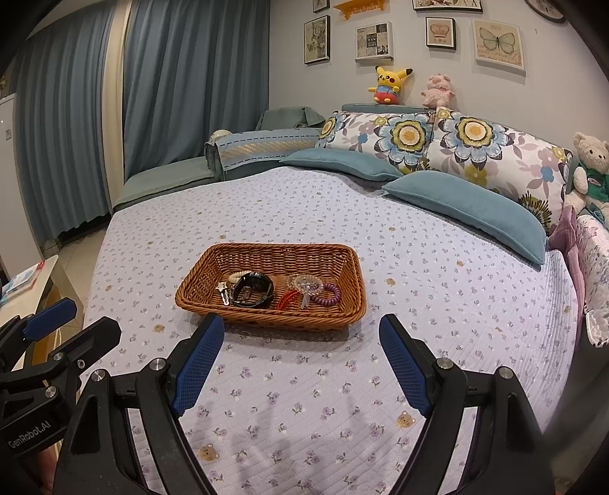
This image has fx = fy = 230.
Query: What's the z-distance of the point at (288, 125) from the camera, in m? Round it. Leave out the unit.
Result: 1.81
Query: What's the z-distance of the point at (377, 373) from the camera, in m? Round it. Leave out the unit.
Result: 0.27
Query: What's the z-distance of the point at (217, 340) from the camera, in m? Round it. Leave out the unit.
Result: 0.10
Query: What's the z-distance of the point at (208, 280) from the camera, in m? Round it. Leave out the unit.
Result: 0.41
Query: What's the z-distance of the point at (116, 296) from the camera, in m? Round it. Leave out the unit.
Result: 0.38
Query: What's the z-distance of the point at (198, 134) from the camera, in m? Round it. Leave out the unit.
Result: 1.97
